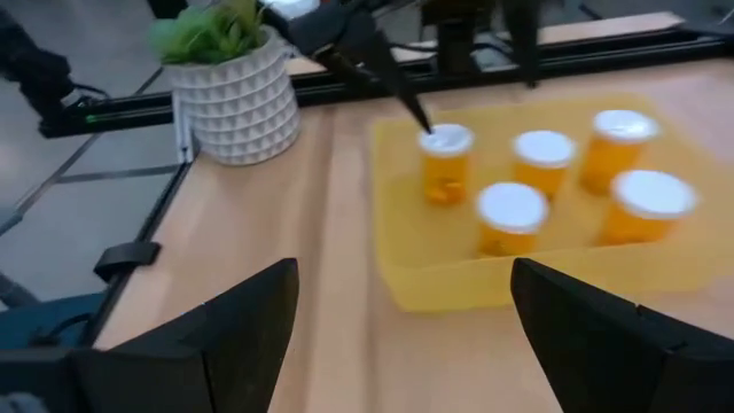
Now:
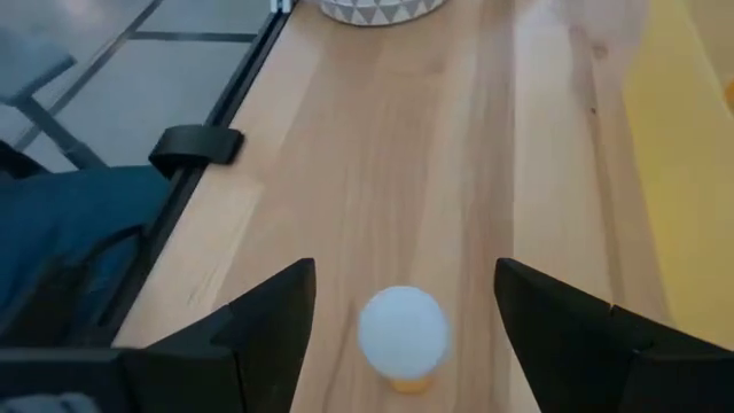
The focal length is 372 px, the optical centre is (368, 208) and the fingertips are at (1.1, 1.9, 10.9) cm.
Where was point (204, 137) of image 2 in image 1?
[134, 249]
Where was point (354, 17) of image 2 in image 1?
[233, 161]
